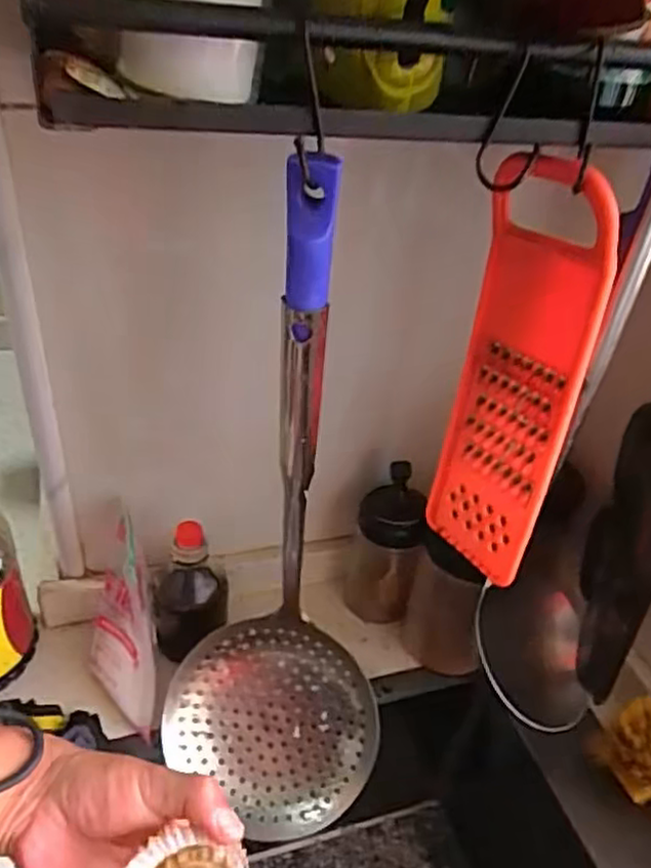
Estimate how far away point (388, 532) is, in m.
0.622
